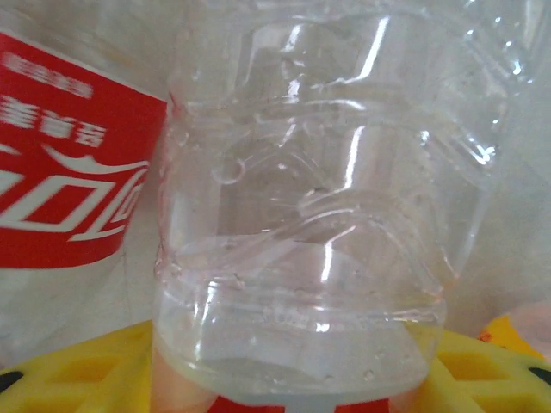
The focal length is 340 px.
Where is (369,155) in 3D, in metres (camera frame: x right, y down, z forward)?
(0.036, -0.019, 0.123)

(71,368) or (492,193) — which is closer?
(71,368)

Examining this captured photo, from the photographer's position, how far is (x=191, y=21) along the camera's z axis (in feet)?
0.375

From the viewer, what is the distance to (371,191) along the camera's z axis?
12.7cm

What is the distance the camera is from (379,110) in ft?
0.390

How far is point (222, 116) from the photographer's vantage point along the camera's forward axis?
0.396 ft

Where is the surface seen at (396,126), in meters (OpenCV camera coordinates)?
(0.045, -0.029, 0.119)

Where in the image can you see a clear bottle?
[301,233]

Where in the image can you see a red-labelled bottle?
[60, 198]

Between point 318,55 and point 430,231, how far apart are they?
7.6 cm

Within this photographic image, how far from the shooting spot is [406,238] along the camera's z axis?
12.4 centimetres

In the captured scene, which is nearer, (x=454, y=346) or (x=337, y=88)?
(x=454, y=346)

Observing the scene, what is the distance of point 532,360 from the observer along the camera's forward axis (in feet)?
0.215

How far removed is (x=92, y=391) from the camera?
0.056 m

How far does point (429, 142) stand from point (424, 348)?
76 millimetres

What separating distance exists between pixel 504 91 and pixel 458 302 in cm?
8.1

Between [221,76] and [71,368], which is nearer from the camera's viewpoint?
[71,368]

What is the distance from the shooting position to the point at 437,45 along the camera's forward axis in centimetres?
11.3

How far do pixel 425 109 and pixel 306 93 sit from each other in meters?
0.042
